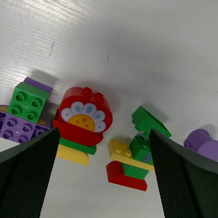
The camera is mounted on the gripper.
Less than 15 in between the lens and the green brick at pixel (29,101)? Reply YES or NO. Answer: YES.
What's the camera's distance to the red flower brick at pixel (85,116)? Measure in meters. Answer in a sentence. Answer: From the viewpoint of this photo, the red flower brick at pixel (85,116) is 0.203 m away.
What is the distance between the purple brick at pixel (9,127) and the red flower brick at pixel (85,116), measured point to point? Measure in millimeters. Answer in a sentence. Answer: A string stretched from the purple brick at pixel (9,127) to the red flower brick at pixel (85,116) would measure 80 mm.
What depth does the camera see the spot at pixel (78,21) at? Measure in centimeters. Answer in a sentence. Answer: The distance between the lens and the spot at pixel (78,21) is 19.1 cm.
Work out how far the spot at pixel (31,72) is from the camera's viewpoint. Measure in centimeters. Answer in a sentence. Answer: The distance between the lens and the spot at pixel (31,72) is 20.7 cm.
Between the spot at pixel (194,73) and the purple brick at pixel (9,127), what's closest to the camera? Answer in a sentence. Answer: In this photo, of the spot at pixel (194,73) and the purple brick at pixel (9,127), the one closer to the camera is the purple brick at pixel (9,127).
